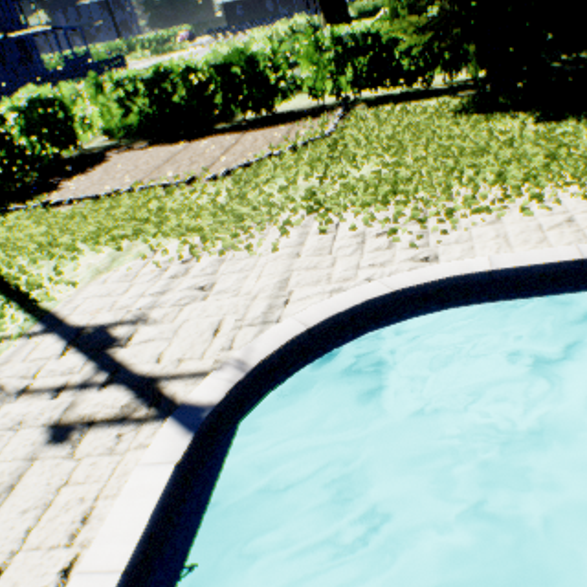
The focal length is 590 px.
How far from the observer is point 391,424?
624cm

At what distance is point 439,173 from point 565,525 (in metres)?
5.04

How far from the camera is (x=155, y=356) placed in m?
5.56

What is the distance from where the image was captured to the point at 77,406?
201 inches

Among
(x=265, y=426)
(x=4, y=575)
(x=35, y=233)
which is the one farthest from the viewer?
(x=35, y=233)

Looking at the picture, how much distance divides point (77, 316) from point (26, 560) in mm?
3527

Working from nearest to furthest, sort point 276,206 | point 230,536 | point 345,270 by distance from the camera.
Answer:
point 230,536 < point 345,270 < point 276,206

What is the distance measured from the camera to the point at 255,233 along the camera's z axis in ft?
26.2

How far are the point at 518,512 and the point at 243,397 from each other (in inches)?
145

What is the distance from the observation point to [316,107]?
16.1 meters

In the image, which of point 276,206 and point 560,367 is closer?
point 560,367

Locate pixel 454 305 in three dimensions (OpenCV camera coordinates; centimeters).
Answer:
(162, 12, 575)

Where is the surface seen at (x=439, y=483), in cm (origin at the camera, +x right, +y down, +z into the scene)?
(174, 224, 675)

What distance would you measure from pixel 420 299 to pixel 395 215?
1901 mm

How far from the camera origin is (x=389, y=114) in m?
12.8

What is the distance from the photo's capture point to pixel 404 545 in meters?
6.52

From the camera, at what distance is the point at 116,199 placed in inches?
443

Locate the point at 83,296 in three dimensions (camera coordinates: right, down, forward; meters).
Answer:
(-2.49, 0.04, 7.34)

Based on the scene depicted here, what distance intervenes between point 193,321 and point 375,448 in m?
2.35

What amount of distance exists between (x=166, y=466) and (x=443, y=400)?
3.32 m

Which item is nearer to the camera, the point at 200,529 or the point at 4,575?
the point at 4,575

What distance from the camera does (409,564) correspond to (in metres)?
6.29
